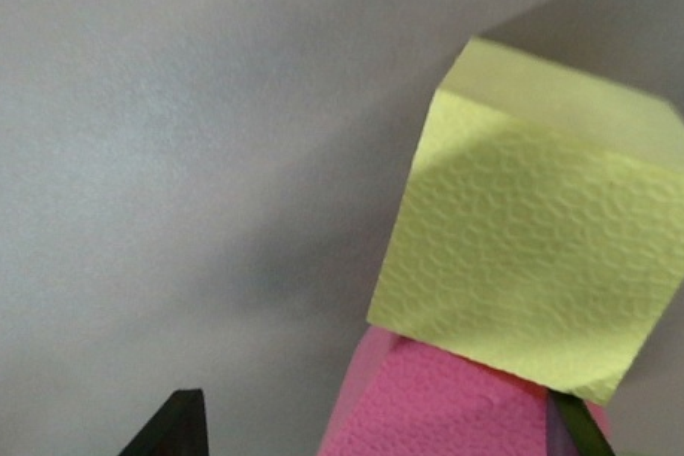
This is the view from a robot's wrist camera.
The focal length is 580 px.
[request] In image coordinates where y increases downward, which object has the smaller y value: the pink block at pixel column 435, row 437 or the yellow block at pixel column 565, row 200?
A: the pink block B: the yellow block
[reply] B
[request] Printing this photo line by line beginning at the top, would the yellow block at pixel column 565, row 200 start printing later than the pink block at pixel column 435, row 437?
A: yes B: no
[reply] B
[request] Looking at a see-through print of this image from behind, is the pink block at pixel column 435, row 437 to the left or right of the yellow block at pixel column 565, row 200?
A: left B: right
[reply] B
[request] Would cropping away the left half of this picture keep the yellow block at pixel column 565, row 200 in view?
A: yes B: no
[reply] A
